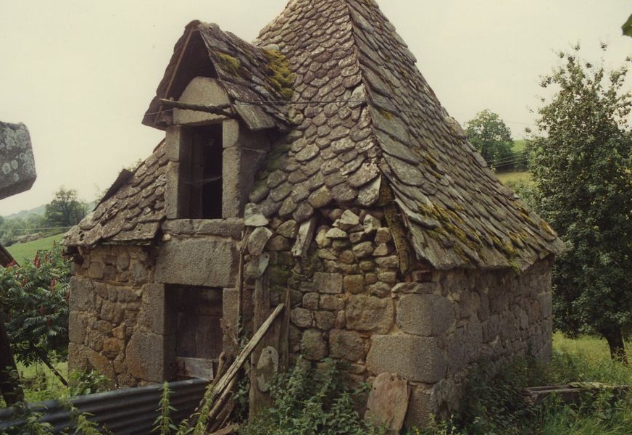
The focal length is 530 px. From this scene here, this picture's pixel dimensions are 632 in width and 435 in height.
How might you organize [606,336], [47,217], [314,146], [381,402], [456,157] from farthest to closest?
[47,217]
[606,336]
[456,157]
[314,146]
[381,402]

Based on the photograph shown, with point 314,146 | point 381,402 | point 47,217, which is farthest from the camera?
point 47,217

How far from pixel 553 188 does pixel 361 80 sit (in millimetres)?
9828

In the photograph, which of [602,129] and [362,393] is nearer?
[362,393]

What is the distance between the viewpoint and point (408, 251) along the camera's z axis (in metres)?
4.78

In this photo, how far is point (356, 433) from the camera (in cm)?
460

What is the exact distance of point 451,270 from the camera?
5082 millimetres

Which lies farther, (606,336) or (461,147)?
(606,336)

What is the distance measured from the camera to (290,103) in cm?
644

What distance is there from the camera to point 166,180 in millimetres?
6635

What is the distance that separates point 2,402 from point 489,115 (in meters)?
43.0

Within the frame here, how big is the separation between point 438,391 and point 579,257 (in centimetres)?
984

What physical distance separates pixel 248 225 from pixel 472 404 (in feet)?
9.59

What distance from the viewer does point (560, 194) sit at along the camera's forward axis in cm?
1361

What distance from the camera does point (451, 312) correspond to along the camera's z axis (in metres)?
5.12

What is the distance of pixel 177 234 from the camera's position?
623cm

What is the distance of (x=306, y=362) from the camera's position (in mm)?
5244

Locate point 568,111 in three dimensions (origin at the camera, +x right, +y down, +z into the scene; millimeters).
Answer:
(6895, -2899, 14401)

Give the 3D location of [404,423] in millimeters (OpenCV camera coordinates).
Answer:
(798, 1846, 4722)

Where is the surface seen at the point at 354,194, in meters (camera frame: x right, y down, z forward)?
(0.37, -0.22, 5.12)

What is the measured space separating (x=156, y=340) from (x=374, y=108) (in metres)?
3.70

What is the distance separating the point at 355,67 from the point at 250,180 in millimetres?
1825
